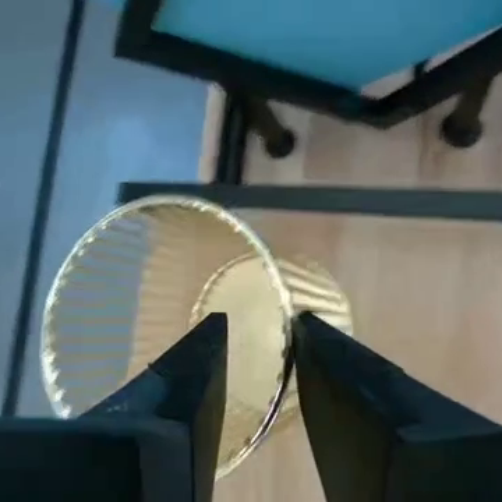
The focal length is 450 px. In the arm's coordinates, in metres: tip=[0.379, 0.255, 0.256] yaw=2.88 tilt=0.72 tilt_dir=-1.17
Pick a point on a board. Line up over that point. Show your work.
Board: pixel (427, 279)
Going straight down, the gripper lands at: (405, 341)
Offset right in the picture ≈ 0.030 m
Offset up in the picture ≈ 0.025 m
Picture right, in the arm's axes = (cos(yaw), sin(yaw)) = (cos(2.88), sin(2.88)) = (-0.966, 0.259)
Picture up, in the arm's axes = (-sin(yaw), cos(yaw)) = (-0.259, -0.966)
Move = offset right × picture right + offset up × picture up = 0.030 × (-0.966, 0.259) + 0.025 × (-0.259, -0.966) = (-0.035, -0.016) m
Goal = tip + move = (0.379, 0.255) + (-0.035, -0.016) = (0.344, 0.239) m
Distance to move = √((-0.035)² + (-0.016)²) = 0.038 m
Lined up to begin with (within 0.02 m)? 0.038 ≥ 0.02, so no
